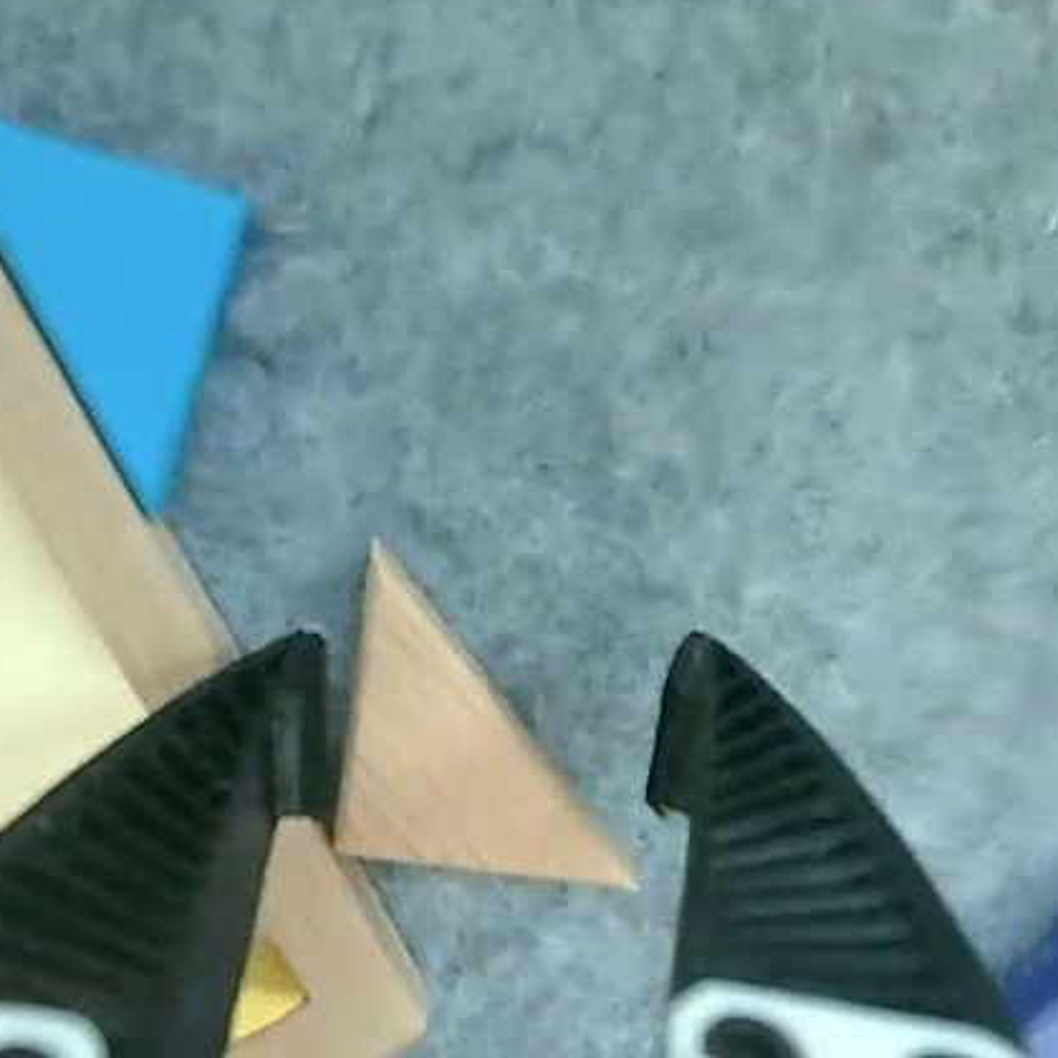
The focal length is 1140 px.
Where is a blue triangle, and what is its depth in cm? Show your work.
Position in the image: (102, 276)
Opposite edges: (34, 310), (239, 195)
Size in the image = sqrt((239 - 34)**2 + (310 - 195)**2) = 235 px
Real size ~ 2.4 cm
Distance from the camera = focal length * real size / size in the image = 1140 * 2.4 / 235 = 11.6 cm
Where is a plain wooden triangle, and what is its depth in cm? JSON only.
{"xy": [443, 756], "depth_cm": 12.6}
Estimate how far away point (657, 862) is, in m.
0.136
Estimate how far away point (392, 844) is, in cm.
12.7
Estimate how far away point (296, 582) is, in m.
0.131
